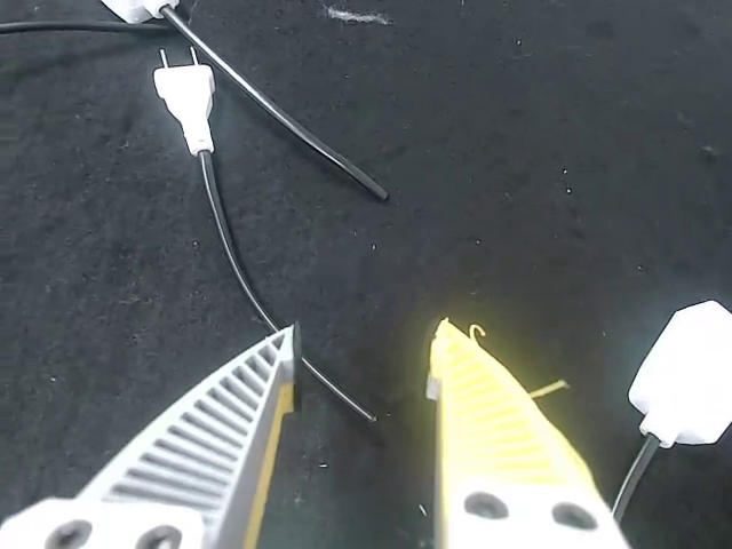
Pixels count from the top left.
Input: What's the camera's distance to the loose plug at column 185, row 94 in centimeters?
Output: 21.2cm
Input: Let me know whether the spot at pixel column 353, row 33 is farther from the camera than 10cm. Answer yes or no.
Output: yes
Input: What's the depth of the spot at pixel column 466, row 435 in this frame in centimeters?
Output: 9.4cm
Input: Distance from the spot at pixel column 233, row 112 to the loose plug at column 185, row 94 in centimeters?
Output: 2.1cm
